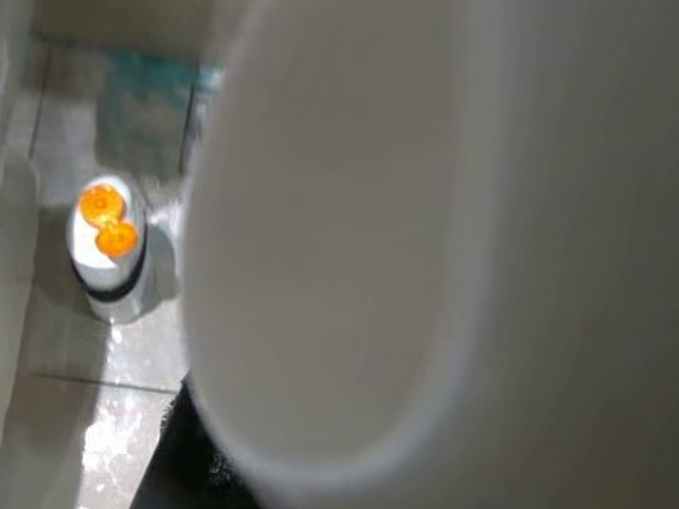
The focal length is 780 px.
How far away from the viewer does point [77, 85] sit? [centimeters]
Point [77, 85] sits about 87.9 cm away.
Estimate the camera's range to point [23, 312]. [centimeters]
Approximately 79.4 cm.
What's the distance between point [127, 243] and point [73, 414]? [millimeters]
Around 309 mm, point to point.
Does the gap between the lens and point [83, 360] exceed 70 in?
No
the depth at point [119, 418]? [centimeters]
Close to 78.5 cm.
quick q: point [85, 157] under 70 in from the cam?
Yes
